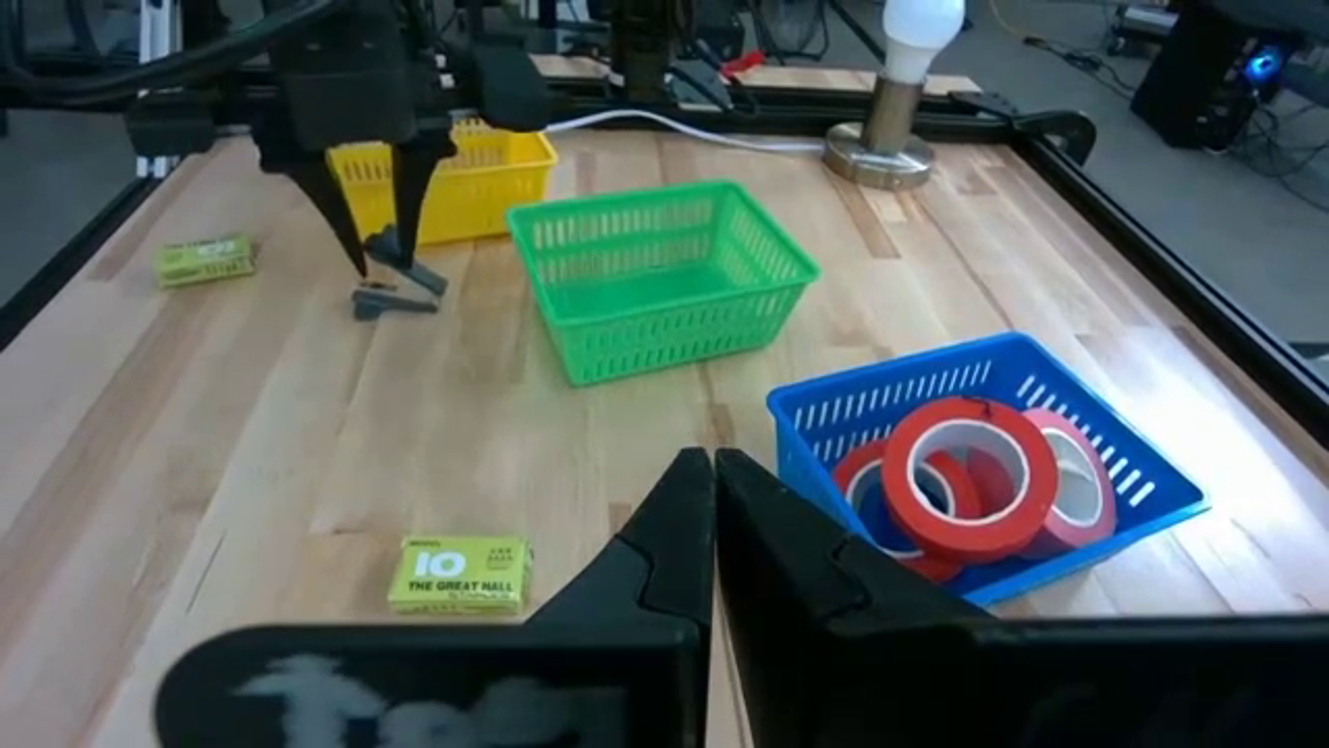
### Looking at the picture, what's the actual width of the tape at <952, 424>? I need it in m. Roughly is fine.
About 0.06 meters

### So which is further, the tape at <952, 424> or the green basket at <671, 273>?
The green basket

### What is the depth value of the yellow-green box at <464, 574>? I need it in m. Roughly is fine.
About 0.27 meters

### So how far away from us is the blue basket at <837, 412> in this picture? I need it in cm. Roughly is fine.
About 32 centimeters

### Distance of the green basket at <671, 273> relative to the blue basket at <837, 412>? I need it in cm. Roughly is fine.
About 18 centimeters

